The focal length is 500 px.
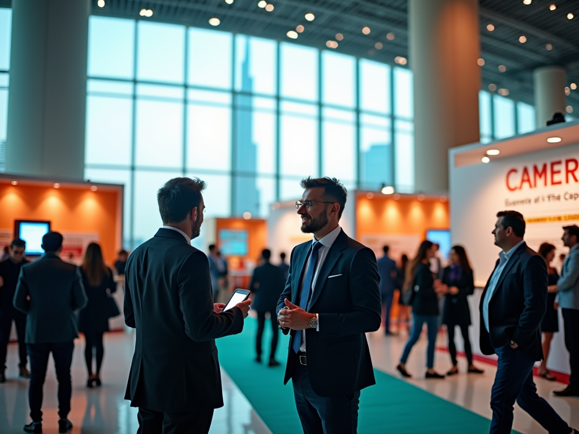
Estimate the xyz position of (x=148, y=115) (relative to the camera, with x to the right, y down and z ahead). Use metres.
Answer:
(-3.93, -2.82, 13.99)

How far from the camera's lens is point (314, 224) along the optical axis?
2393mm

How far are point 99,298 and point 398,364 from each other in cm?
358

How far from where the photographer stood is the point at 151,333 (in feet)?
6.96

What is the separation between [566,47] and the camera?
1438 centimetres

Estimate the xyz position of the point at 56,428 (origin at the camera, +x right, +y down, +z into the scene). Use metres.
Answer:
(-1.80, 1.63, 3.88)

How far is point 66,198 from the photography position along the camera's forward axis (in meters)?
9.16

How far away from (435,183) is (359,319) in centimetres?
992

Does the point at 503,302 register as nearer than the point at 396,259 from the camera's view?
Yes

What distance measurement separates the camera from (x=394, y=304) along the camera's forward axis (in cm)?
1089

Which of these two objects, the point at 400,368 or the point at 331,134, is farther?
the point at 331,134

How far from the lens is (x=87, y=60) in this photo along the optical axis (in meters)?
9.45

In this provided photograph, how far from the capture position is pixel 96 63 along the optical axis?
13.6 meters

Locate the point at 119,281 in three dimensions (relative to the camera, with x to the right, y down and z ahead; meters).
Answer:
(-2.96, 1.12, 8.74)

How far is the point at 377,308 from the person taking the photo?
219 cm

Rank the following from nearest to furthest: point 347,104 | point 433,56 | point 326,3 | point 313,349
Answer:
1. point 313,349
2. point 433,56
3. point 326,3
4. point 347,104

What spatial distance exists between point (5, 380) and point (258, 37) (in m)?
12.7

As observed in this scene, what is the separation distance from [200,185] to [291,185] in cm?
1317

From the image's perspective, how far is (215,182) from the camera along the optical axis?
47.8 ft

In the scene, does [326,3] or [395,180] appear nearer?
[326,3]

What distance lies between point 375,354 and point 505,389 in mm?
4181

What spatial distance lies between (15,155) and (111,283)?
485 cm

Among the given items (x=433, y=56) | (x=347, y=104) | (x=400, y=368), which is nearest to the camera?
(x=400, y=368)
